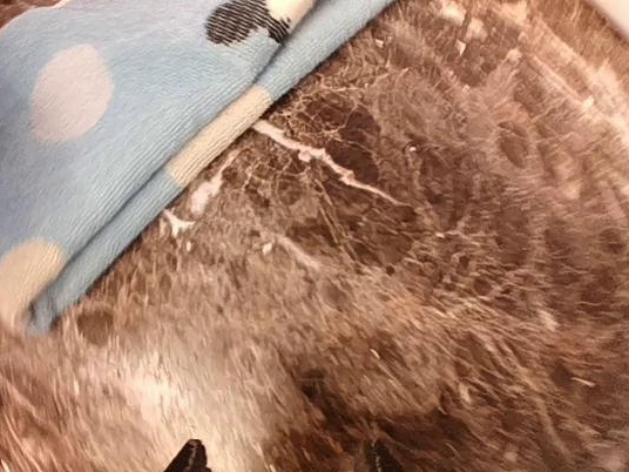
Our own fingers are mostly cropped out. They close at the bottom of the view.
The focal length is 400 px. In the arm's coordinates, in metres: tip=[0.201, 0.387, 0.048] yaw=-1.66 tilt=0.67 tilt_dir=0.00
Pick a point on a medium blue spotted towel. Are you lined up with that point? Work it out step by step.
Medium blue spotted towel: pixel (106, 95)
Spot straight below the gripper: (290, 431)
Gap right in the picture ≈ -0.071 m
Gap up in the picture ≈ 0.123 m
Picture right, in the arm's axes = (cos(yaw), sin(yaw)) = (cos(-1.66), sin(-1.66)) = (-0.089, -0.996)
Picture up, in the arm's axes = (-sin(yaw), cos(yaw)) = (0.996, -0.089)
Move = gap right * picture right + gap up * picture up = -0.071 * (-0.089, -0.996) + 0.123 * (0.996, -0.089) = (0.129, 0.060) m
New position = tip + move = (0.201, 0.387) + (0.129, 0.060) = (0.330, 0.447) m
Length of the move = sqrt(0.129^2 + 0.060^2) = 0.142 m
Lined up (within 0.02 m)? 0.142 >= 0.02, so no
